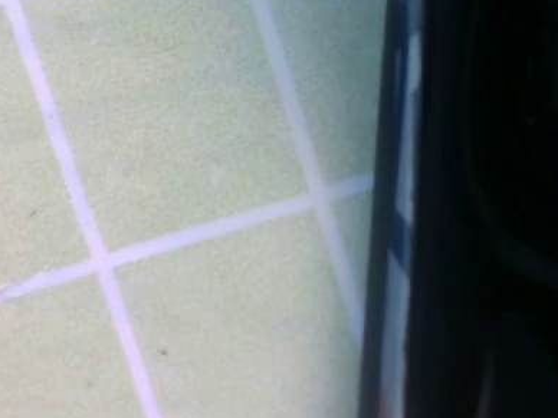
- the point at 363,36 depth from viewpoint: 5.8 inches
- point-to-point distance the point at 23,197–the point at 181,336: 1.4 inches
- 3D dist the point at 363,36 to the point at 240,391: 2.6 inches
